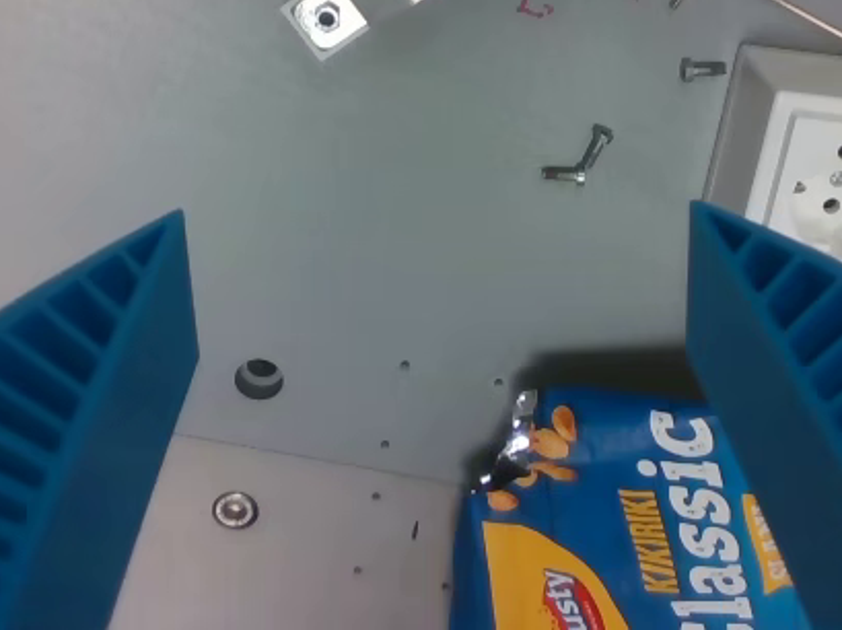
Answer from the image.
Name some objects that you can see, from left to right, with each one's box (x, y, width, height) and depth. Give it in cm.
- blue snack bag: [451, 389, 358, 241]; 42.2 cm
- metal screw: [541, 165, 46, 20]; 43.7 cm

